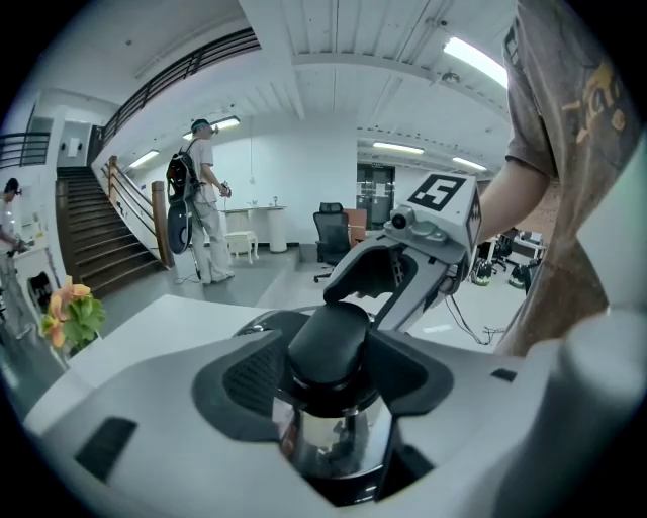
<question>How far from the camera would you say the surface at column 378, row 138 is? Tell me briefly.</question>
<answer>The surface at column 378, row 138 lies at roughly 2.86 metres from the camera.</answer>
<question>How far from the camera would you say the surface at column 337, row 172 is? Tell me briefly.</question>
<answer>The surface at column 337, row 172 lies at roughly 2.50 metres from the camera.</answer>
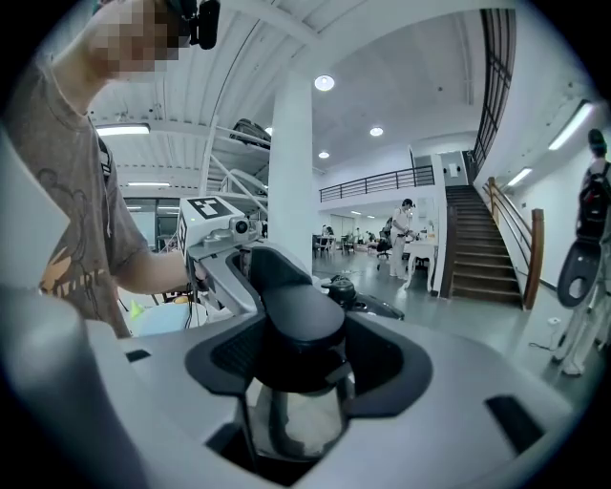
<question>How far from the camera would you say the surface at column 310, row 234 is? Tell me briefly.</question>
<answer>The surface at column 310, row 234 lies at roughly 1.02 metres from the camera.</answer>
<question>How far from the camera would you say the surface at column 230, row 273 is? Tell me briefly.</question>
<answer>The surface at column 230, row 273 lies at roughly 0.14 metres from the camera.</answer>
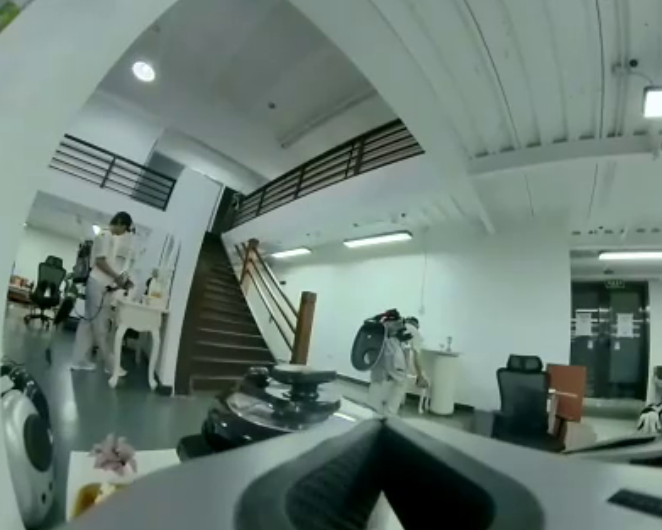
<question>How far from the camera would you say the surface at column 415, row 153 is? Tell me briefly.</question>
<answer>The surface at column 415, row 153 lies at roughly 2.85 metres from the camera.</answer>
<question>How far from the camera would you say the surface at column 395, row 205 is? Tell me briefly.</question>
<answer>The surface at column 395, row 205 lies at roughly 3.06 metres from the camera.</answer>
